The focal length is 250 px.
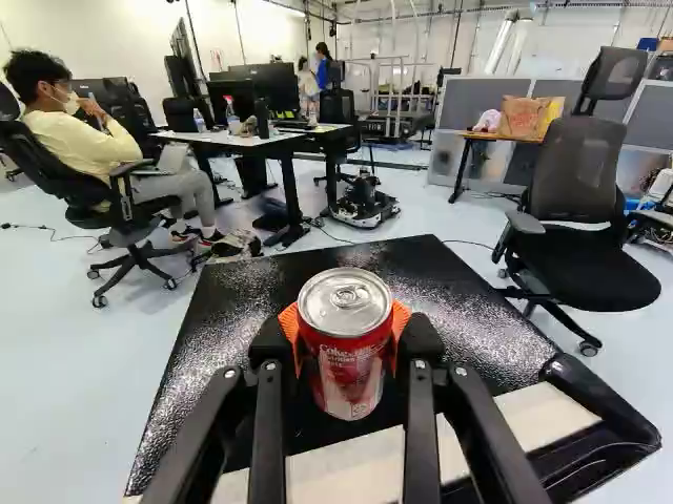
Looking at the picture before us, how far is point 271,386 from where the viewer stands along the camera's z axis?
11.5cm

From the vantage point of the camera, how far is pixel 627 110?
2251mm

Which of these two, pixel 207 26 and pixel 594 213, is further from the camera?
pixel 207 26

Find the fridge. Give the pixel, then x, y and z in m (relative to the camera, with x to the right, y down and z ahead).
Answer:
(452, 285), at (0.173, 0.039, 0.407)

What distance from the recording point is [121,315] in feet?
4.699

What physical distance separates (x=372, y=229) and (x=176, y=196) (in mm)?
1535

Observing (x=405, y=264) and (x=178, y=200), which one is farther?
(x=178, y=200)

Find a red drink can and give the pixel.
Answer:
[347,362]

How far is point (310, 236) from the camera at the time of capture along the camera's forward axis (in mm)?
2228

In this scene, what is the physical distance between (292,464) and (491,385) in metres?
0.212

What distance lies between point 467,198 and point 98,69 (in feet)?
22.123

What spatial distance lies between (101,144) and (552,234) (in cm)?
221.6

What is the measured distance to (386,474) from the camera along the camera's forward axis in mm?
204

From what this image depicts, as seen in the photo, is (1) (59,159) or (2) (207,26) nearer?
(1) (59,159)

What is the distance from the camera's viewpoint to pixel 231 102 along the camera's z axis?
74.30 inches

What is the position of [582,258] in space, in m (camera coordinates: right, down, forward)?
(1.034, -0.009, 1.085)

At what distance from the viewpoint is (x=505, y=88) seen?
252.7cm

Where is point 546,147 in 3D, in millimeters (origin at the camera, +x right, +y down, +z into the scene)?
(883, -501, 1094)

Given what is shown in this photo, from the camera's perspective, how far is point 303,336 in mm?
138
